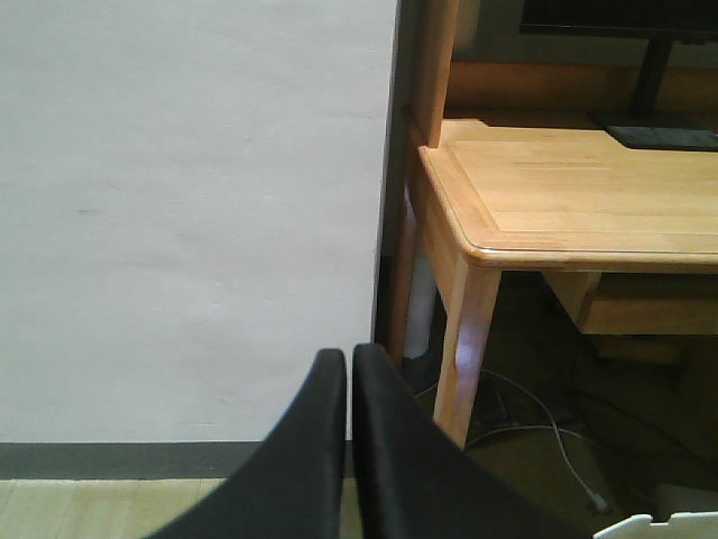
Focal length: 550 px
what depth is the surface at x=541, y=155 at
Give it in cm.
Relative to the camera, the surface at x=541, y=155 sits at a depth of 80.7 cm.
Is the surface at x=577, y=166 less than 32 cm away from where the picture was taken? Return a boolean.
false
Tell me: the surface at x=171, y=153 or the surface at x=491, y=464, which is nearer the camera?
Of the surface at x=171, y=153 and the surface at x=491, y=464, the lower depth value goes to the surface at x=171, y=153.
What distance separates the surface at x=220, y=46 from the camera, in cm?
By my estimate, the surface at x=220, y=46 is 73.0 cm from the camera.
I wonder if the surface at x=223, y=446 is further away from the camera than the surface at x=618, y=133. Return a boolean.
true
